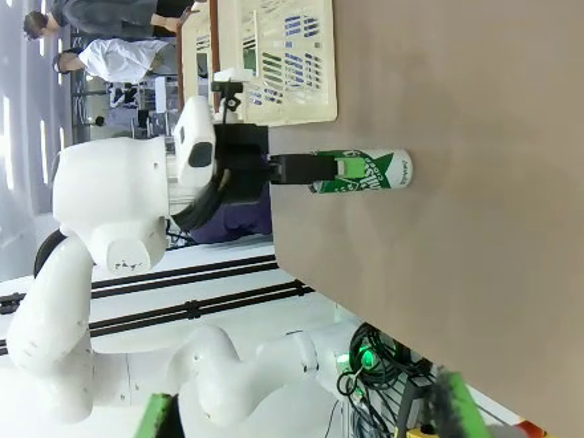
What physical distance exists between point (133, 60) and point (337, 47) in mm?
2961

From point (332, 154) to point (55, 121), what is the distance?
710.5 centimetres

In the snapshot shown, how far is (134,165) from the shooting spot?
467 millimetres

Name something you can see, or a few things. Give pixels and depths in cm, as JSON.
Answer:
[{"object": "can", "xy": [360, 171], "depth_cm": 55.9}]

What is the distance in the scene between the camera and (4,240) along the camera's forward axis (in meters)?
4.175

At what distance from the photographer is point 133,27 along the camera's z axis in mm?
2839

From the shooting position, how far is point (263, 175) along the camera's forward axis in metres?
0.516

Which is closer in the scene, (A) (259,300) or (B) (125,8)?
(A) (259,300)

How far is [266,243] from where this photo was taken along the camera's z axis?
215.2 centimetres

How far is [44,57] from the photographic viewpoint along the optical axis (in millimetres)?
5982

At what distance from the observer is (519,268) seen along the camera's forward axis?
446 mm

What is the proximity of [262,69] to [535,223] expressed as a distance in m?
0.477

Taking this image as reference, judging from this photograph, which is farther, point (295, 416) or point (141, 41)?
point (141, 41)

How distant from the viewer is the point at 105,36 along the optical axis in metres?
3.140

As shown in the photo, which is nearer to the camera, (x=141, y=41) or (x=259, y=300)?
(x=259, y=300)

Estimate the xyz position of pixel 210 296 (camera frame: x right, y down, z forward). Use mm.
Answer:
(-295, 276, 1688)

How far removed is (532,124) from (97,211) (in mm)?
439

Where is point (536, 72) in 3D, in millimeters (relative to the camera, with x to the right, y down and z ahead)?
(229, -144, 400)
